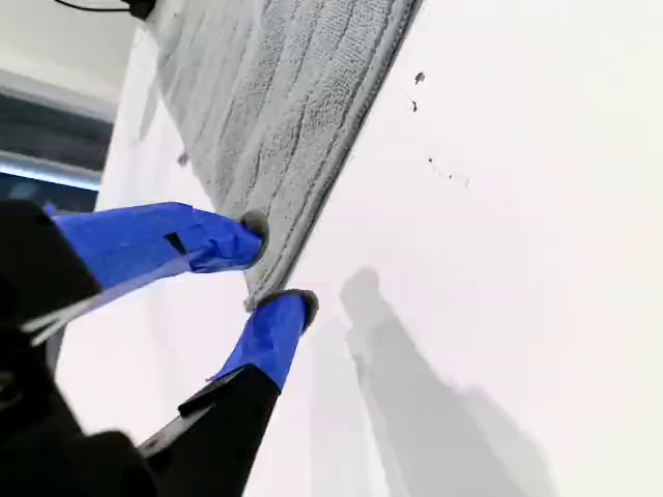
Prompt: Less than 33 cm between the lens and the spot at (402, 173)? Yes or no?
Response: Yes.

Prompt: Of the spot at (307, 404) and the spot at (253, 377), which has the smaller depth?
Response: The spot at (253, 377) is the nearer one.

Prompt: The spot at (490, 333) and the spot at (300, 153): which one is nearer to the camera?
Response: The spot at (490, 333) is closer to the camera.

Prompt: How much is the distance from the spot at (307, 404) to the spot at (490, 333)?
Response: ~8.6 cm

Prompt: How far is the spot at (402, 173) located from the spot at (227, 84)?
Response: About 17.3 cm.

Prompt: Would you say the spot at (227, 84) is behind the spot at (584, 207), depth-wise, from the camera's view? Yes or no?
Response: Yes.

